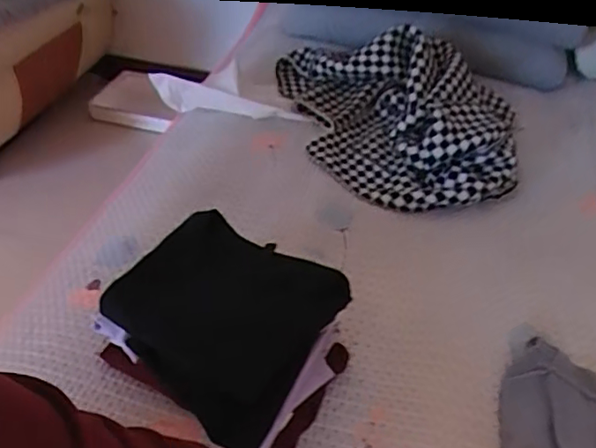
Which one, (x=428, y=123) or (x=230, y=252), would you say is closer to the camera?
(x=230, y=252)

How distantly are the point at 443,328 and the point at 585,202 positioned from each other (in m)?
0.465

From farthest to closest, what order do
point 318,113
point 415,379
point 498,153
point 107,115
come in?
point 107,115, point 318,113, point 498,153, point 415,379

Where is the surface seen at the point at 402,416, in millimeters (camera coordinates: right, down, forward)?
(120, 221, 641)

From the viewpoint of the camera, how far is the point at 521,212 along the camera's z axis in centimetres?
98.8

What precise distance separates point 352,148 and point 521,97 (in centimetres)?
50.4

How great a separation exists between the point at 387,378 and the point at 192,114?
85.1 centimetres

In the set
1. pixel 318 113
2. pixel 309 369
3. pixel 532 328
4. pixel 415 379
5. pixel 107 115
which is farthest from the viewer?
pixel 107 115

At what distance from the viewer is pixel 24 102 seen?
71.81 inches

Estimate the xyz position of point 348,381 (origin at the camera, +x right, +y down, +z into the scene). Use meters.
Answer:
(0.061, 0.190, 0.674)

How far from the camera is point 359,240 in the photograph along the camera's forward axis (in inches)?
35.14

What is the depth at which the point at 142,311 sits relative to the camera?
23.61 inches

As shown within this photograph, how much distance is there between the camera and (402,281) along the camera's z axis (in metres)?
0.817

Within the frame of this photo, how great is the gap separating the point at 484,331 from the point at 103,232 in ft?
1.898

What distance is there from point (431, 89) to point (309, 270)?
730 millimetres

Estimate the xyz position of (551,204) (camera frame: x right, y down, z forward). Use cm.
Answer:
(45.9, -3.6, 100.9)

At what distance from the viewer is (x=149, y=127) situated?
230.3 cm

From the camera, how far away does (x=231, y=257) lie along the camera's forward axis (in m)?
0.630

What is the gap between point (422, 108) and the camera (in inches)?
40.22

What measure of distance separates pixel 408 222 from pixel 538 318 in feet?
0.850

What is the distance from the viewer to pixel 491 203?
100.4cm

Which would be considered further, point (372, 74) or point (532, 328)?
point (372, 74)

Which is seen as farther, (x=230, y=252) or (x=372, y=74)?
(x=372, y=74)
